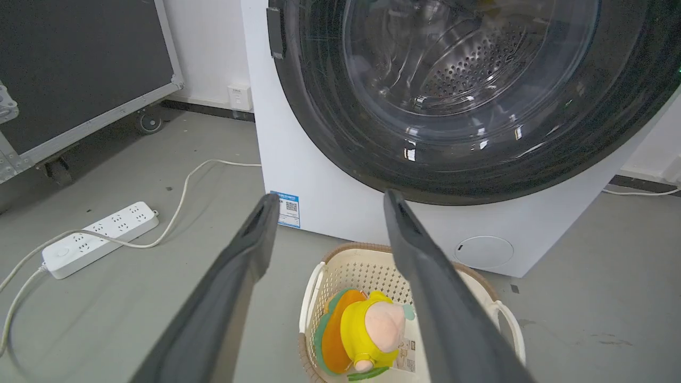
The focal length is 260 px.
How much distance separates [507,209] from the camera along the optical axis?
0.461m

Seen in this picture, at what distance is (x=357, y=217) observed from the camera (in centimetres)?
56.7

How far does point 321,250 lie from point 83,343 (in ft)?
1.610

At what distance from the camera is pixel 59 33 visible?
2.056 ft

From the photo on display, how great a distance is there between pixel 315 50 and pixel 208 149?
0.766 m

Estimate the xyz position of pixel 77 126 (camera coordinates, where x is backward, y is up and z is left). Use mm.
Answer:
(-726, 172, 755)

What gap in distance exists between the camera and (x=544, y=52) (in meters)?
0.333

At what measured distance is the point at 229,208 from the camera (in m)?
0.738

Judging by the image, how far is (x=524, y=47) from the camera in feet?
1.112

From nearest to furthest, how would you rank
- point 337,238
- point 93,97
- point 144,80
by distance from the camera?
point 337,238 → point 93,97 → point 144,80

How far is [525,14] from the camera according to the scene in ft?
1.036

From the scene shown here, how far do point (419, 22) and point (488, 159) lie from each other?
220 mm

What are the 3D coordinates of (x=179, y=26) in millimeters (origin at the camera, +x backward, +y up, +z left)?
(-970, 610, 604)

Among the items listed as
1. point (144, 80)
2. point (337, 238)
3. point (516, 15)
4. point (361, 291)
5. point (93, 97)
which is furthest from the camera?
point (144, 80)

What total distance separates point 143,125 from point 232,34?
1.649ft

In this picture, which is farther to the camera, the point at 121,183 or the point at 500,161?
the point at 121,183

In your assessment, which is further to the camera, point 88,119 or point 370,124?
point 88,119

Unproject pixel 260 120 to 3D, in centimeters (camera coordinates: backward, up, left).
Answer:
(-47.1, 11.8, 13.9)

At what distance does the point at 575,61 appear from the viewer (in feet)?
1.038

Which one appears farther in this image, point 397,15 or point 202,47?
point 202,47

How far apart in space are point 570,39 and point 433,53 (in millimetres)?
168

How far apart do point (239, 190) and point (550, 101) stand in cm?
75.7

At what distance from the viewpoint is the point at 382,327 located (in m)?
0.371
